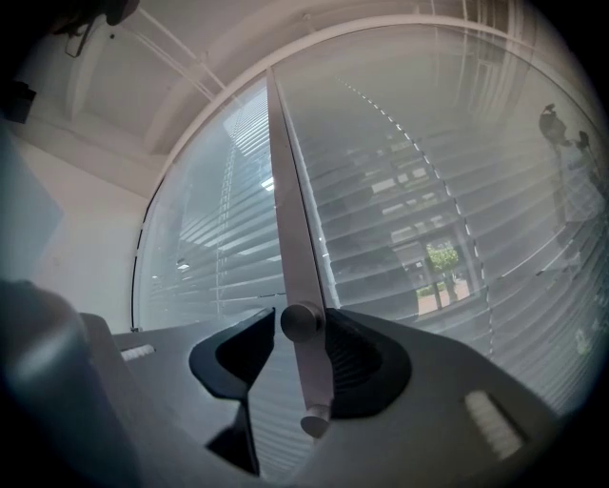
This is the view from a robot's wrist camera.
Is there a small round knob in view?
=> yes
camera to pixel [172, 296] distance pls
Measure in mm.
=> 302 millimetres
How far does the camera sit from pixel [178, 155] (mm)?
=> 811 millimetres
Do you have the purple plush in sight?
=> no
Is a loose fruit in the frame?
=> no
